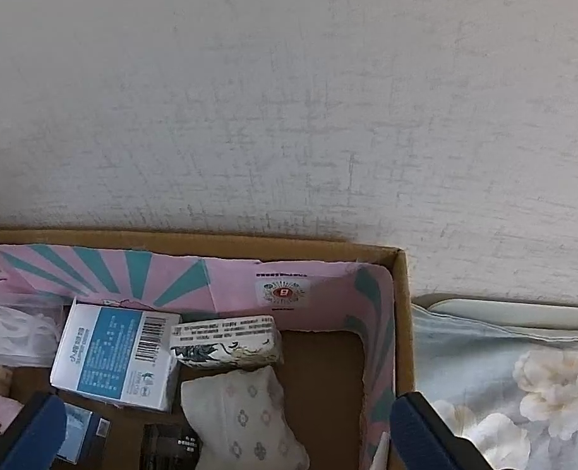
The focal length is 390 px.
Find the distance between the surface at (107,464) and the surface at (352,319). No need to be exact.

I get 19 cm.

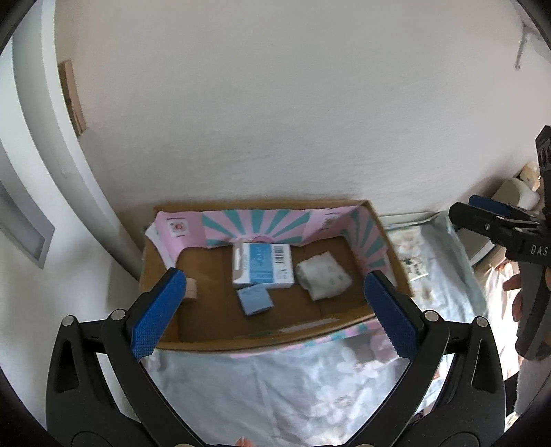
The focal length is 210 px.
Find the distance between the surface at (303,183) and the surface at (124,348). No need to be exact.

I get 28 cm.

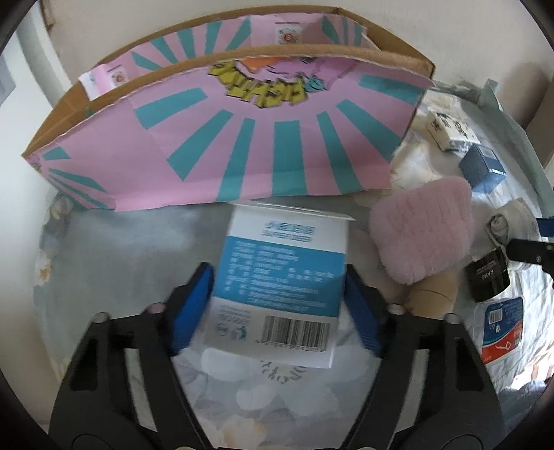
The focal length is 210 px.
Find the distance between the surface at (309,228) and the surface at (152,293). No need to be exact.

I get 13 cm.

